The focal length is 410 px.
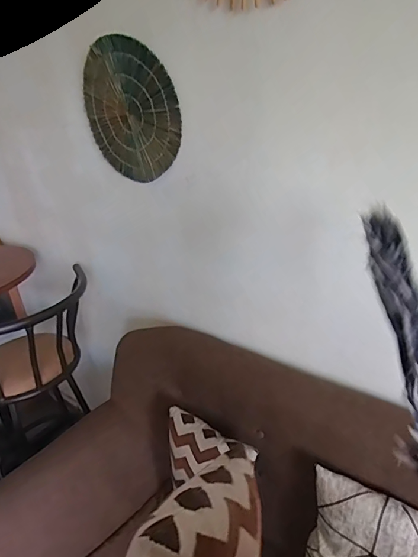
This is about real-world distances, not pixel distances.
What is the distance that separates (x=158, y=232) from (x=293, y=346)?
50.5 centimetres

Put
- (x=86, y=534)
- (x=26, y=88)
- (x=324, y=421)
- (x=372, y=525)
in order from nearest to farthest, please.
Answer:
(x=372, y=525)
(x=324, y=421)
(x=86, y=534)
(x=26, y=88)

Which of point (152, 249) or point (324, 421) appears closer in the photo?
point (324, 421)

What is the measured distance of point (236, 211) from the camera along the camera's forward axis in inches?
39.57

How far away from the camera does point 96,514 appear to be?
1181 millimetres

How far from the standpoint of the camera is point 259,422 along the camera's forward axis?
1084 millimetres

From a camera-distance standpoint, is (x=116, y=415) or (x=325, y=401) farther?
(x=116, y=415)

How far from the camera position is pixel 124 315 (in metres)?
1.49

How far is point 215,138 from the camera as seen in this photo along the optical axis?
3.152ft

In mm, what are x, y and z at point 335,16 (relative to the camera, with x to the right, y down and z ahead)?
(220, -455, 717)

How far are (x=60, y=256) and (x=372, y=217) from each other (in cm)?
142.0

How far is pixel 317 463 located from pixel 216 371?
0.39 metres

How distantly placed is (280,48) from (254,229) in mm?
383

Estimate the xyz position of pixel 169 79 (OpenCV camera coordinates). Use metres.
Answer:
(-0.095, -0.475, 0.986)

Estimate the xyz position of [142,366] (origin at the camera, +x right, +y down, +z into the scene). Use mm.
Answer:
(-210, 279, 1302)

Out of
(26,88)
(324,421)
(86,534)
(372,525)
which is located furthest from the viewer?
(26,88)

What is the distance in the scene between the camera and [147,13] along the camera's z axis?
3.071ft

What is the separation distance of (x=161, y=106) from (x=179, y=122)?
0.215 ft

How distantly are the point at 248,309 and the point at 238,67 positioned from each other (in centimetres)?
57.9

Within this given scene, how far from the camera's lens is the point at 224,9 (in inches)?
32.65

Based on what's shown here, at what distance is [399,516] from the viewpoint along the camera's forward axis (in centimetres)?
80.1

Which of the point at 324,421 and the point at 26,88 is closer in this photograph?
the point at 324,421

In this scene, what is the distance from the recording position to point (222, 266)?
1100 millimetres
